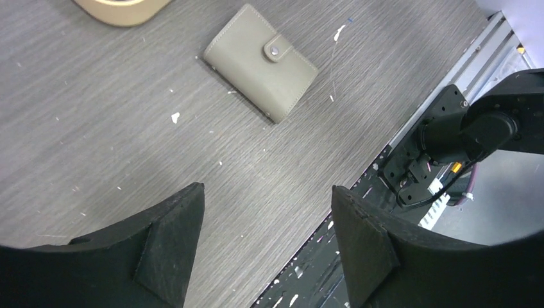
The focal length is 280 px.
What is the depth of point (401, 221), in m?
0.090
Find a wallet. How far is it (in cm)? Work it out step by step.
Location: (250, 52)
Edge pixels: (223, 28), (300, 98)
Size in the image = sqrt((300 - 223)^2 + (98 - 28)^2) = 104 px
Physical size: about 10.2 cm
Depth = focal length * physical size / size in the image = 280 * 10.2 / 104 = 27.5 cm
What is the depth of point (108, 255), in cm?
6.2
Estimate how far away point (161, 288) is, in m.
0.091
